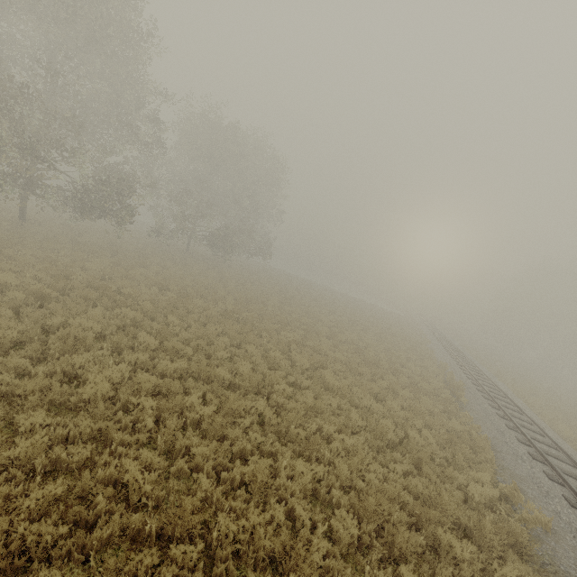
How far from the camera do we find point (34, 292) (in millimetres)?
10320

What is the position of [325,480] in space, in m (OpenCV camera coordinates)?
(0.87, 4.49, 6.73)

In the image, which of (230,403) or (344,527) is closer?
(344,527)

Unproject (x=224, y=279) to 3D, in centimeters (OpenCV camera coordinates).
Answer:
(-553, -74, 2509)

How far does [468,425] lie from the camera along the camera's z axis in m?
12.3

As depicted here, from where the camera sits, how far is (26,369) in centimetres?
693

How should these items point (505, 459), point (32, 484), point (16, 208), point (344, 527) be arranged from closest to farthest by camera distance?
point (32, 484), point (344, 527), point (505, 459), point (16, 208)

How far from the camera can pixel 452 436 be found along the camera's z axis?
1039 centimetres

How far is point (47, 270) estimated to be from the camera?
41.2ft

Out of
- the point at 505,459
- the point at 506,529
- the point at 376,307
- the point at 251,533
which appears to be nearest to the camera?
the point at 251,533

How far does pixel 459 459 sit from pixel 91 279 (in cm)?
1626

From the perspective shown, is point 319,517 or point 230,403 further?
point 230,403

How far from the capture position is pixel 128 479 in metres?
5.25

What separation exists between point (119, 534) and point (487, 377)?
25.4m

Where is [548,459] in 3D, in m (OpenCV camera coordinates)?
(9.59, 6.30, 10.64)

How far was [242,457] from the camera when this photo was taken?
6812mm

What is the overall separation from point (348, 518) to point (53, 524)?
4917 mm

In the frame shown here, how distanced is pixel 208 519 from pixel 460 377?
803 inches

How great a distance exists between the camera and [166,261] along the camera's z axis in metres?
24.0

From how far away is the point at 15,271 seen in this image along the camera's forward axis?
11.7 metres

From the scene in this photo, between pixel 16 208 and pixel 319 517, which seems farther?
pixel 16 208

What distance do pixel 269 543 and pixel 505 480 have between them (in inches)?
342
